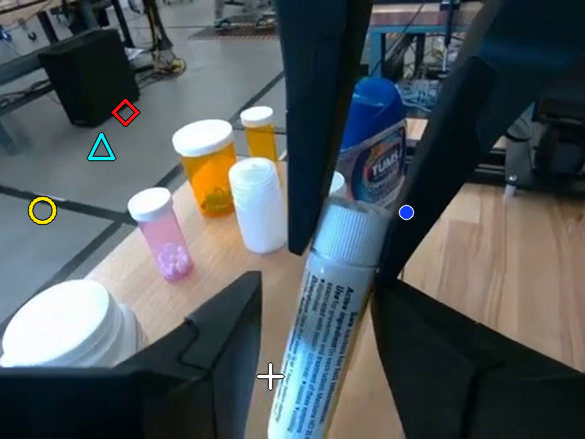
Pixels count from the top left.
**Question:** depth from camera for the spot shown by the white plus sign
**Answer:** 20.8 centimetres

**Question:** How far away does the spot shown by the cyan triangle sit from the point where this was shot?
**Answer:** 261.5 centimetres

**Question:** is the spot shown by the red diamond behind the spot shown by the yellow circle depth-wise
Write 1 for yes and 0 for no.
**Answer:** 1

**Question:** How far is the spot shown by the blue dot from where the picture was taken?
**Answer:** 9.2 centimetres

